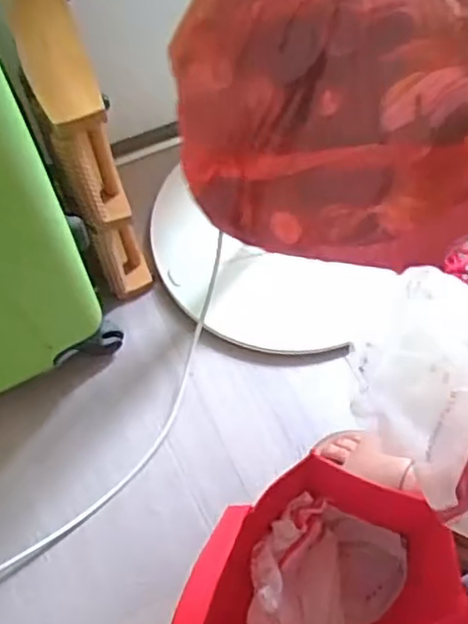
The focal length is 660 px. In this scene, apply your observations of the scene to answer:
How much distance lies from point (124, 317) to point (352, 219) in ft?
2.156

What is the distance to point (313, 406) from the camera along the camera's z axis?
0.827 metres

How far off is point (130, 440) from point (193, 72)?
1.918 ft

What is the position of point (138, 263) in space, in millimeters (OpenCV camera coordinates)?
(-127, -63, 915)

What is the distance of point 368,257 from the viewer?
276mm

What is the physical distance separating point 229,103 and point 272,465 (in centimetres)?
58.8

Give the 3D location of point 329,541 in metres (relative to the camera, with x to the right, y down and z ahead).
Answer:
(0.108, 0.260, 0.724)

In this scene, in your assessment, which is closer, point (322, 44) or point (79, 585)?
point (322, 44)

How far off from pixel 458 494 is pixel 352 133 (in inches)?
11.00

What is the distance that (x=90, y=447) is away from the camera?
0.785 meters

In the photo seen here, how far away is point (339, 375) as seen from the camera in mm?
839

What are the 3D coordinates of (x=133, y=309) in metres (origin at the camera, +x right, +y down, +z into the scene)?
(-0.132, -0.001, 0.902)

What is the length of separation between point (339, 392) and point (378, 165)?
0.604m

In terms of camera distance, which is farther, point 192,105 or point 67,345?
point 67,345

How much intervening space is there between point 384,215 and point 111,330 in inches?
25.41

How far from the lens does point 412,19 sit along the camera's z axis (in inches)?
9.49

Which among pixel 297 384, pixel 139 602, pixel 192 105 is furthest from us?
pixel 297 384

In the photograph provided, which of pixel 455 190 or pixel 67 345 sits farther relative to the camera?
pixel 67 345

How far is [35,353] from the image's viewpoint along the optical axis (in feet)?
2.435

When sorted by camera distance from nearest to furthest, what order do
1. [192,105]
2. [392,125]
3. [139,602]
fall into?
[392,125] < [192,105] < [139,602]

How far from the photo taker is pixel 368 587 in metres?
0.710

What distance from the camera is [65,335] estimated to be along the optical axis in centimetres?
75.1

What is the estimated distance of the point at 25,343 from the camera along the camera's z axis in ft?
2.361
